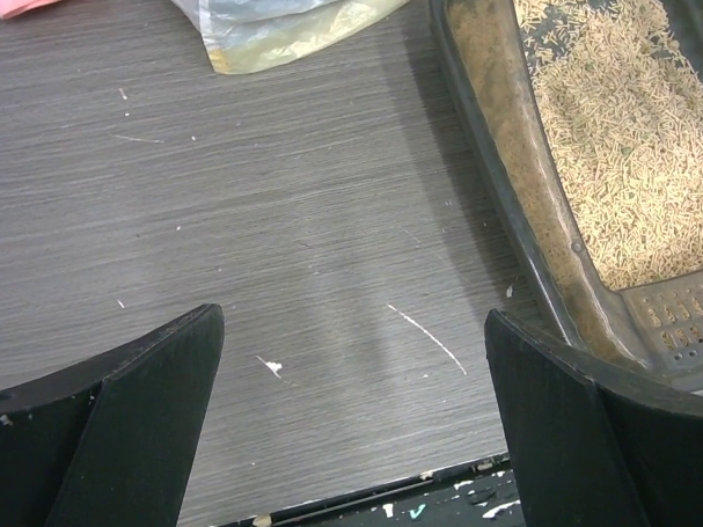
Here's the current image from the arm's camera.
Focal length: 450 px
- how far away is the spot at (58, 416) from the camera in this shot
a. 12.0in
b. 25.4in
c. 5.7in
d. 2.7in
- d.
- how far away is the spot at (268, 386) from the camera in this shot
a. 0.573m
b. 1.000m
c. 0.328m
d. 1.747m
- c.
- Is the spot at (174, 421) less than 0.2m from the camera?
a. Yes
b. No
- a.
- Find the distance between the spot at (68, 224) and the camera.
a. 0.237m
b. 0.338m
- b.
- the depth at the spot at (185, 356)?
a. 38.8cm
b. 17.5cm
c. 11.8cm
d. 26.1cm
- c.
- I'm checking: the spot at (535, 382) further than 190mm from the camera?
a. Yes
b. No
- b.
